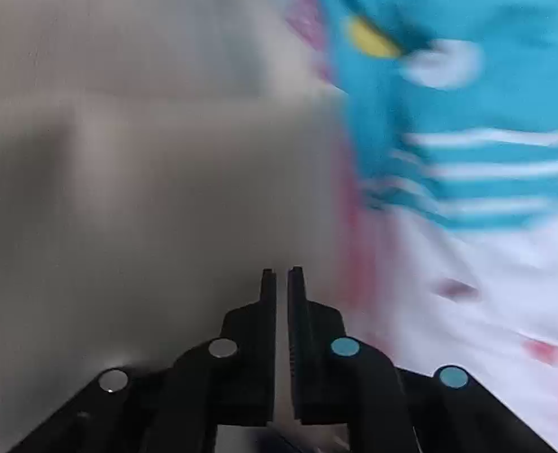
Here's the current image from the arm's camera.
- How far does the spot at pixel (x=498, y=368) lie from the point of view of this shot (m)?
- The spot at pixel (x=498, y=368) is at a depth of 0.203m.
- How far does the spot at pixel (x=511, y=243) lie from the point of view of this shot (m)?
- The spot at pixel (x=511, y=243) is at a depth of 0.208m.
- How far does the spot at pixel (x=121, y=22) lie from the point of view of this shot (m)?
- The spot at pixel (x=121, y=22) is at a depth of 0.093m.
- How far does the spot at pixel (x=508, y=126) lie from the point of view of this shot (m)?
- The spot at pixel (x=508, y=126) is at a depth of 0.201m.
- How far does the spot at pixel (x=390, y=264) lie from the point of view of this shot (m)?
- The spot at pixel (x=390, y=264) is at a depth of 0.274m.
- How far does the spot at pixel (x=437, y=91) lie from the point of view of this shot (m)?
- The spot at pixel (x=437, y=91) is at a depth of 0.226m.
